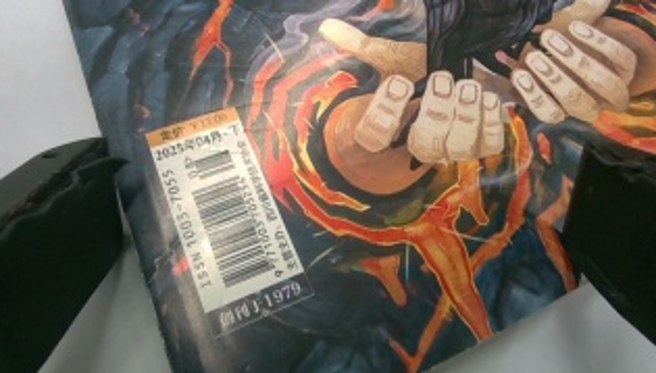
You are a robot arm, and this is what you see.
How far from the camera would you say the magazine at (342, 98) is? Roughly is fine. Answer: 103 mm
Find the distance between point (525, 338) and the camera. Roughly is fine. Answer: 105 mm
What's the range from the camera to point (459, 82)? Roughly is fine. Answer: 108 mm
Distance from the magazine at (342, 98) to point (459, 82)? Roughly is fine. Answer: 29 mm
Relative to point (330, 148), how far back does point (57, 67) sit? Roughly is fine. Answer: 22 mm
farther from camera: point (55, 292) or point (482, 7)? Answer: point (482, 7)
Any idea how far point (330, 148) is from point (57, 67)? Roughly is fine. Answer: 83 mm
